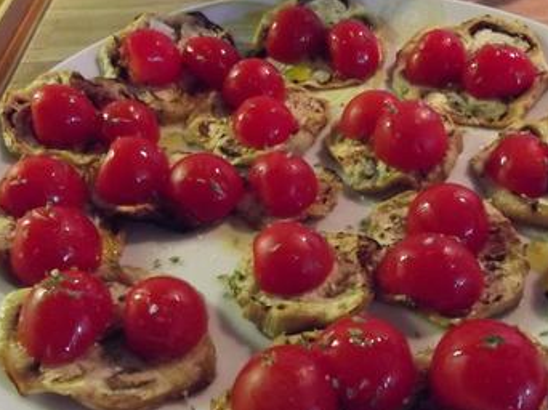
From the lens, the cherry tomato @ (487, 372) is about 35.2 centimeters away.
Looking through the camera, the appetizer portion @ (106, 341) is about 38.2 centimeters away.
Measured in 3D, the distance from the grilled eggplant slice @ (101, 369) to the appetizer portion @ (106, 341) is 1.1 centimeters.
